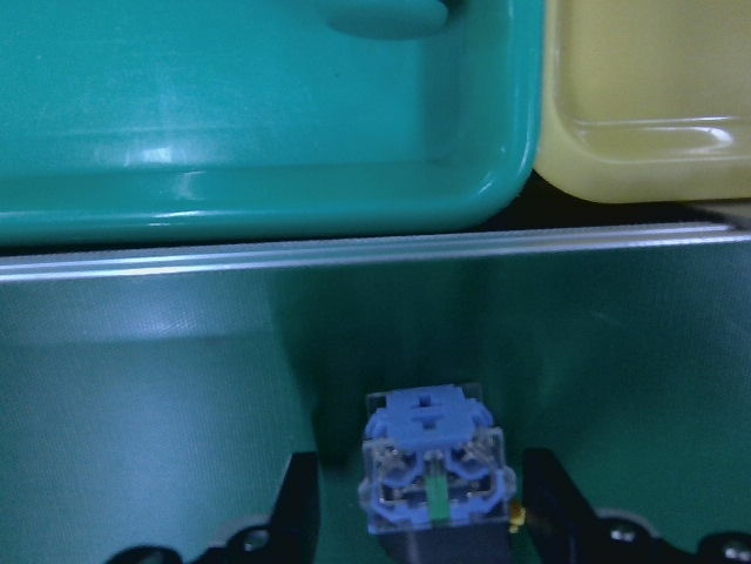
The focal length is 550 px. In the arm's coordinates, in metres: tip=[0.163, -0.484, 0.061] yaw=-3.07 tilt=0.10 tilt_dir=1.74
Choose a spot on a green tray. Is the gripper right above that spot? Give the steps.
Green tray: at (194, 120)
Going straight down, the gripper lands at: (418, 478)
Error right in the picture ≈ -0.072 m
Error up in the picture ≈ 0.107 m
Picture right, in the arm's axes = (cos(yaw), sin(yaw)) = (cos(-3.07), sin(-3.07)) = (-0.997, -0.072)
Picture up, in the arm's axes = (-sin(yaw), cos(yaw)) = (0.072, -0.997)
Move = error right × picture right + error up × picture up = -0.072 × (-0.997, -0.072) + 0.107 × (0.072, -0.997) = (0.079, -0.101) m
Target = tip + move = (0.163, -0.484) + (0.079, -0.101) = (0.242, -0.585) m
Length of the move = √(0.079² + (-0.101)²) = 0.128 m
Lined up (within 0.02 m)? 0.128 ≥ 0.02, so no
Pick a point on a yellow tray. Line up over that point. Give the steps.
Yellow tray: at (648, 94)
Going straight down, the gripper lands at: (418, 478)
Error right in the picture ≈ 0.086 m
Error up in the picture ≈ 0.112 m
Picture right, in the arm's axes = (cos(yaw), sin(yaw)) = (cos(-3.07), sin(-3.07)) = (-0.997, -0.072)
Picture up, in the arm's axes = (-sin(yaw), cos(yaw)) = (0.072, -0.997)
Move = error right × picture right + error up × picture up = 0.086 × (-0.997, -0.072) + 0.112 × (0.072, -0.997) = (-0.078, -0.118) m
Target = tip + move = (0.163, -0.484) + (-0.078, -0.118) = (0.085, -0.602) m
Length of the move = √((-0.078)² + (-0.118)²) = 0.141 m
Lined up already (within 0.02 m)? 0.141 ≥ 0.02, so no
